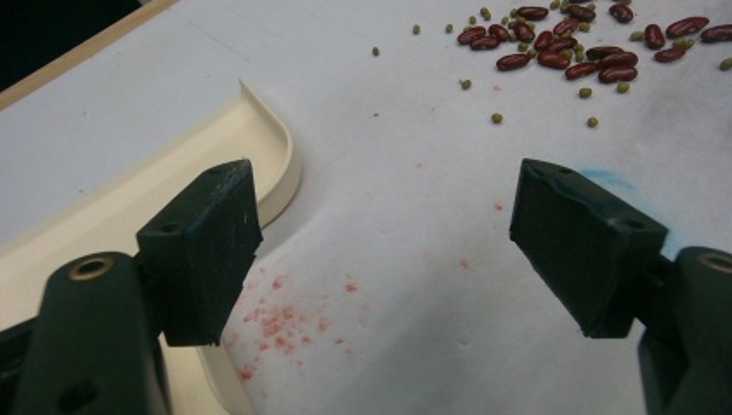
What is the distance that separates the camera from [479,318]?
134 mm

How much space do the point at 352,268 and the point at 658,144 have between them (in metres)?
0.14

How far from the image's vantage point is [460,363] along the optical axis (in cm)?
12.7

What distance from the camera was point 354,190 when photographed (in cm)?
17.8

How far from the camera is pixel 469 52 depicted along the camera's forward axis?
0.21 m

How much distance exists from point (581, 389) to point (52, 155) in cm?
32.8

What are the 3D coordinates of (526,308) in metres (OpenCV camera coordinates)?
(0.056, 0.035, 0.132)

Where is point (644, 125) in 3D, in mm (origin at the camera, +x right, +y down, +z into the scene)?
(119, -35, 160)

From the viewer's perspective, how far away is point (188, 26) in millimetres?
316

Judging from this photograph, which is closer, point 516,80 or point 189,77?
point 516,80

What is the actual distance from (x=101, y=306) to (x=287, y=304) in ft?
0.32

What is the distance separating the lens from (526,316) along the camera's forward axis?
0.13 meters

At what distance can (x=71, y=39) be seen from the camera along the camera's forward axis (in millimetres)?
1378

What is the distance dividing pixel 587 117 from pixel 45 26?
178.9 cm

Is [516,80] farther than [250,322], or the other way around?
[516,80]

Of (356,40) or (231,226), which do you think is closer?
(231,226)

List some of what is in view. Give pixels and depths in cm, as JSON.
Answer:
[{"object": "cream dustpan", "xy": [129, 200], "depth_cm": 21.0}]

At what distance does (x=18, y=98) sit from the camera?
1.177ft
